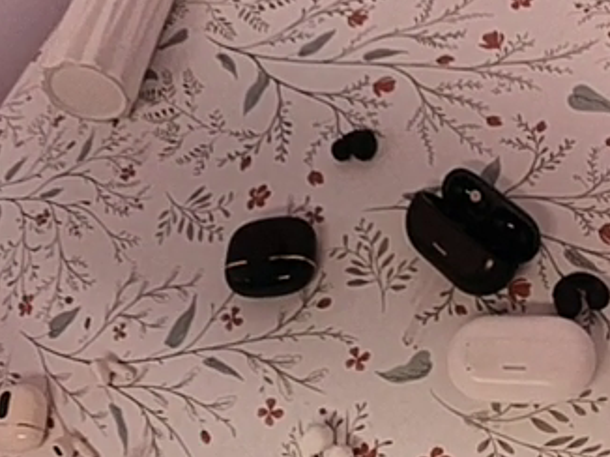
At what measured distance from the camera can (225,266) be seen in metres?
0.355

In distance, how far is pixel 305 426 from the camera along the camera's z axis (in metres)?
0.313

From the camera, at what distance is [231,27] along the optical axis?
500mm

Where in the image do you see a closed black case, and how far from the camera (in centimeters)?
[270,255], 34.1 centimeters

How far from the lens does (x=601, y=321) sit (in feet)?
0.884

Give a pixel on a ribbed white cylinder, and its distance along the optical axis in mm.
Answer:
(118, 8), 472 mm

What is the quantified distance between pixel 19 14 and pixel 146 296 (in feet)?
1.564

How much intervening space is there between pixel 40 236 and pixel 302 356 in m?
0.267

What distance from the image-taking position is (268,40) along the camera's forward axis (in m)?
0.470

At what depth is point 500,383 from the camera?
0.258 metres

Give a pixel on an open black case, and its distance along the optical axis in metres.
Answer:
(470,231), 0.295 metres

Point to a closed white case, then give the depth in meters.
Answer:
[522,358], 0.257 meters

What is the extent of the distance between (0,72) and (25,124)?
162 mm

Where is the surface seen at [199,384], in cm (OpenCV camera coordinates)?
(-6.1, 8.7, 35.2)

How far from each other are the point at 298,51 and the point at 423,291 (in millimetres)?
216

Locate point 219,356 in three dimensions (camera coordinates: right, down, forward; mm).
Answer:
(-49, 72, 355)

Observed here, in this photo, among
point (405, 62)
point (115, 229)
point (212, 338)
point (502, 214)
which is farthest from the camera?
point (115, 229)

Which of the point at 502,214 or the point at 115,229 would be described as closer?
the point at 502,214

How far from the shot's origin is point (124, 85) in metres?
0.468

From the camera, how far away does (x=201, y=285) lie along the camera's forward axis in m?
0.385

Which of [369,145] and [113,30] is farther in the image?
[113,30]
